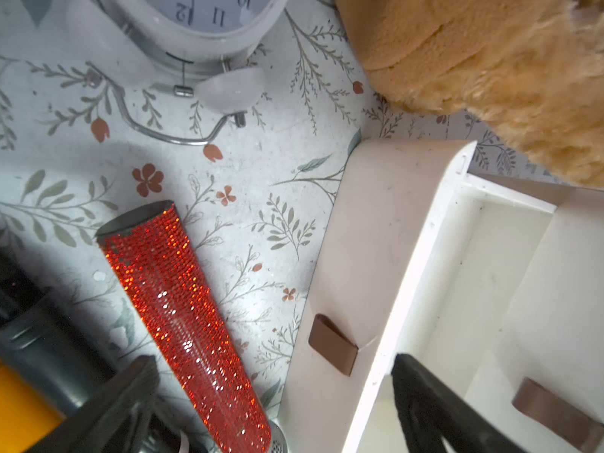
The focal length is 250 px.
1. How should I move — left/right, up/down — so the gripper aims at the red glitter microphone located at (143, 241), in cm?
left 6 cm, up 3 cm
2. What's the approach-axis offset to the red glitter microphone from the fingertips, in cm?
4 cm
